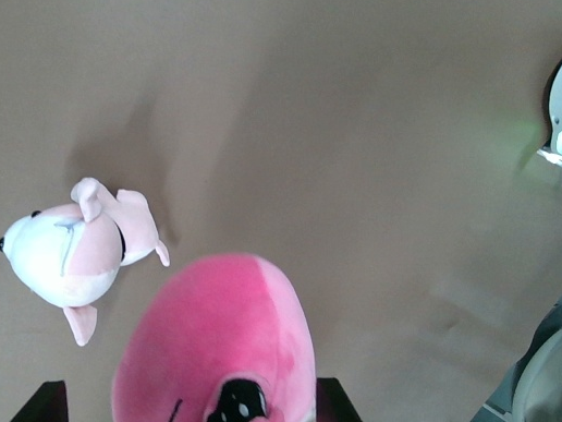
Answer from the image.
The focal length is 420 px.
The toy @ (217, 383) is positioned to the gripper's right.
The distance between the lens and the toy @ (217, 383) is 0.21 m.
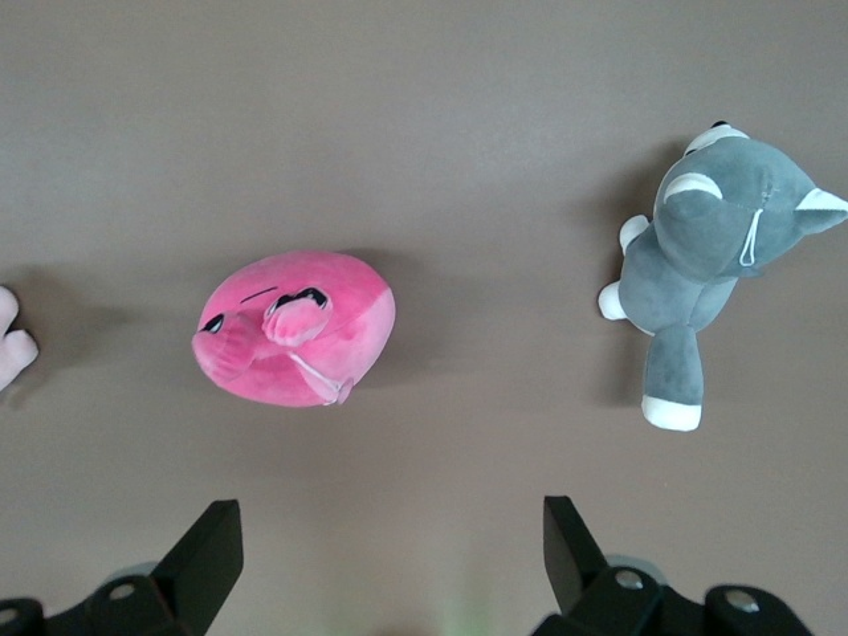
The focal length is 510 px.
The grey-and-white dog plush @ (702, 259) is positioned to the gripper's right.
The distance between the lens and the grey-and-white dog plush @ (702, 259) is 0.42 m.
